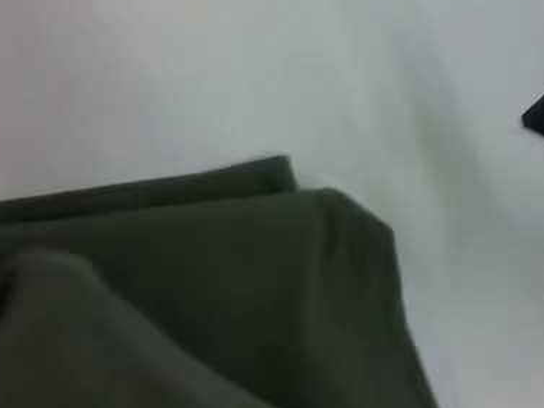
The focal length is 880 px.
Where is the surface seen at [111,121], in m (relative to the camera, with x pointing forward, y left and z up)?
(0.317, 0.057, 0.029)

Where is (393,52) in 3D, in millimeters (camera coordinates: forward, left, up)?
(459, -64, 80)

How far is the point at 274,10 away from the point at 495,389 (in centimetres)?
21.5

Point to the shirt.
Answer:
[152,359]

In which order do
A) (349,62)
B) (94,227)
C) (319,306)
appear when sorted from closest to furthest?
1. (94,227)
2. (319,306)
3. (349,62)

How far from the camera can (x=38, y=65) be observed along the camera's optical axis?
0.30 m

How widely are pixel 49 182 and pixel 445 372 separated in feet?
0.70

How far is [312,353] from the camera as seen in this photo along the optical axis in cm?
33.9

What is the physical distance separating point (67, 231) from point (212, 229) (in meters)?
0.06

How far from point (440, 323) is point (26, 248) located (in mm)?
217

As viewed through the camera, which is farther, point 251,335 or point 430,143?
point 430,143

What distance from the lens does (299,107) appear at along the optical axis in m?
0.39

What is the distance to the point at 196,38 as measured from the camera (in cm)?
36.0

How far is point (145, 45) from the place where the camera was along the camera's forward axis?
0.34 m

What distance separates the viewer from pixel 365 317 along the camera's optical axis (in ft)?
1.24

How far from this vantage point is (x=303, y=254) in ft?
1.16

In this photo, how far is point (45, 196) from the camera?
0.29 metres

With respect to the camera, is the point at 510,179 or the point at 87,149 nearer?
the point at 87,149
